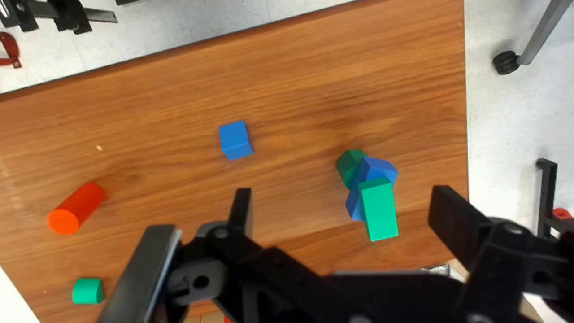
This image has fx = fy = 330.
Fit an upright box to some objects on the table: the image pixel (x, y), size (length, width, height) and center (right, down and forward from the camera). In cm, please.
1. red cylinder: [67, 219]; [3.6, 2.9, 6.0]; [-22.1, 4.7, 35.4] cm

